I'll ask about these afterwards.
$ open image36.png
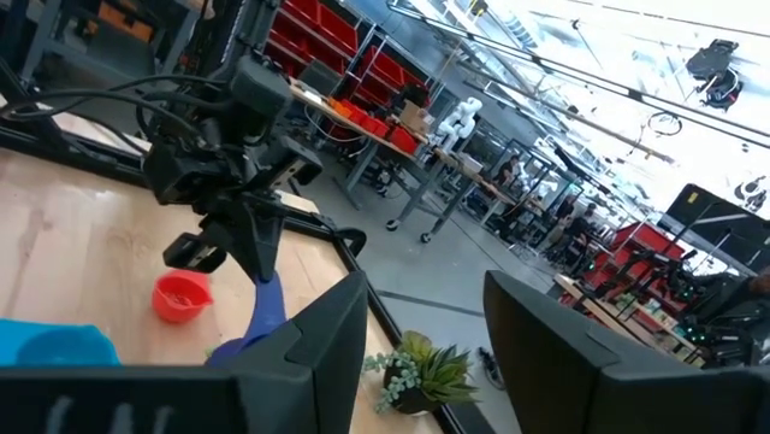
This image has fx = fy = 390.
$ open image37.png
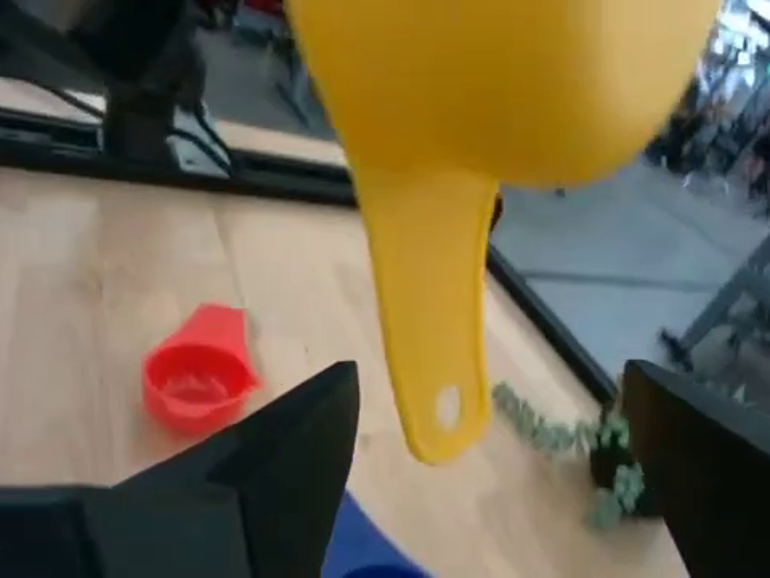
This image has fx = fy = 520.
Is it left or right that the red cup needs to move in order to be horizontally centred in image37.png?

right

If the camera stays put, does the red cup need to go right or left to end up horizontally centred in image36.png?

right

